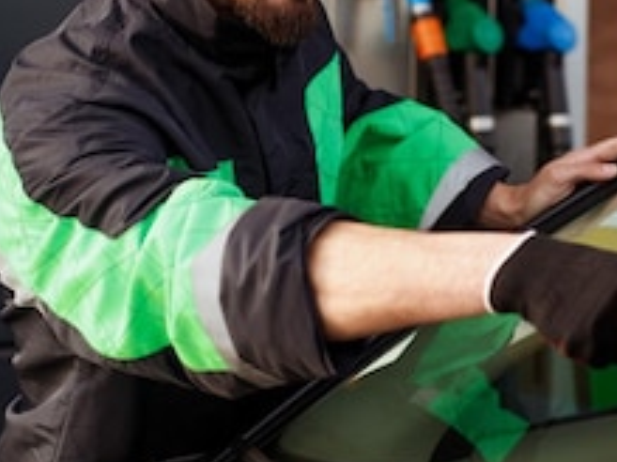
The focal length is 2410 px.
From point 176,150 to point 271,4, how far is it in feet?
0.70

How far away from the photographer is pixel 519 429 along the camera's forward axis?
8.01 ft

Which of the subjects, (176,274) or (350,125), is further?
(350,125)

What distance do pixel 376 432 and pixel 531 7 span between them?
2.76m

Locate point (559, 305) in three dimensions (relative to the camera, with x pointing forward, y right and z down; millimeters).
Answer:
(2012, 210, 63)

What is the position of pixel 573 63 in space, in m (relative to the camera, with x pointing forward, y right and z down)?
(5.38, 0.59, -0.38)

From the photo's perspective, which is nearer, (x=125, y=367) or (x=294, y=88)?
(x=125, y=367)

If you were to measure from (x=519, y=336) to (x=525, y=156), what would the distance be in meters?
2.67

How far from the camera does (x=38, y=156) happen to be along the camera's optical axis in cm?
265

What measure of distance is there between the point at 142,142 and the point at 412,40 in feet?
7.88

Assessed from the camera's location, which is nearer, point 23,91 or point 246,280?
point 246,280

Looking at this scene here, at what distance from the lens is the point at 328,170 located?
10.3 feet

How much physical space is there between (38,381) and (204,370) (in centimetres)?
55

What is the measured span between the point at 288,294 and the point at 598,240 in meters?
0.45

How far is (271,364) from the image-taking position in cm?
233

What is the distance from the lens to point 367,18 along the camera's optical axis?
197 inches

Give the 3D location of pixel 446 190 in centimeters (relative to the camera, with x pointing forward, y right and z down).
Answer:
(320, 18, -5)

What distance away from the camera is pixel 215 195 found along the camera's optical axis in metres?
2.46

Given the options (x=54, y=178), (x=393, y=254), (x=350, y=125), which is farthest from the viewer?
(x=350, y=125)

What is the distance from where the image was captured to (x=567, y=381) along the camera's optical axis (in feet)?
8.26

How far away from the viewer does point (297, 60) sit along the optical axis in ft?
10.1

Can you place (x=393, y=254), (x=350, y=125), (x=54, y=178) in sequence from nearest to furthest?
(x=393, y=254) → (x=54, y=178) → (x=350, y=125)

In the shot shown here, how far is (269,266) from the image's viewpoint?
228 centimetres
